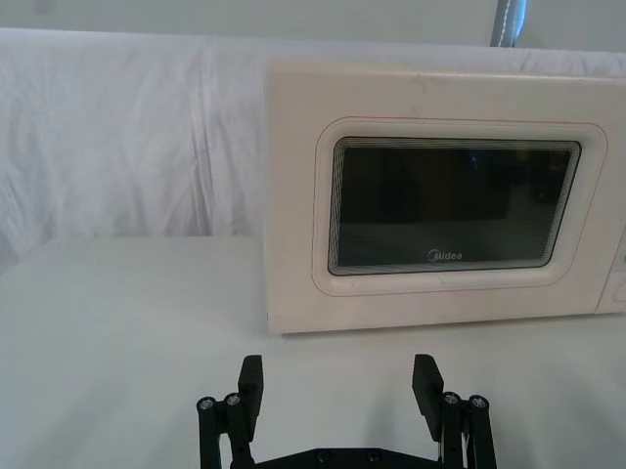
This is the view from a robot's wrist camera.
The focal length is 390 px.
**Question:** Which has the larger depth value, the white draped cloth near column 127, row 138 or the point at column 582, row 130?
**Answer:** white draped cloth near column 127, row 138

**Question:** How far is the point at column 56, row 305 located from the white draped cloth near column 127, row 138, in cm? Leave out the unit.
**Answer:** 30.9

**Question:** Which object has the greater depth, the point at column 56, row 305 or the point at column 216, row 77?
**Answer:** point at column 216, row 77

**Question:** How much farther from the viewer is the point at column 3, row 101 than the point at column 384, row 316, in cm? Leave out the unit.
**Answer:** 22.4

